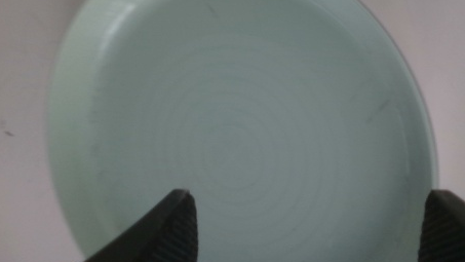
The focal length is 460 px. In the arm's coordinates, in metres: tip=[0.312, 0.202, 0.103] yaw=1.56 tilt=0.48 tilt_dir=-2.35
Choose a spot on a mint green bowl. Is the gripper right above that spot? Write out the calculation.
Mint green bowl: at (235, 96)
Spot straight below the gripper: (362, 177)
Gap right in the picture: about -0.055 m
Gap up in the picture: about 0.033 m
Picture right, in the arm's axes = (cos(yaw), sin(yaw)) = (cos(1.56), sin(1.56)) = (0.011, 1.000)
Picture up, in the arm's axes = (-sin(yaw), cos(yaw)) = (-1.000, 0.011)
Move = gap right * picture right + gap up * picture up = -0.055 * (0.011, 1.000) + 0.033 * (-1.000, 0.011) = (-0.034, -0.055) m
New position = tip + move = (0.312, 0.202) + (-0.034, -0.055) = (0.278, 0.147) m
Distance to move = sqrt((-0.034)^2 + (-0.055)^2) = 0.065 m
Lined up (within 0.02 m)? 0.065 >= 0.02, so no
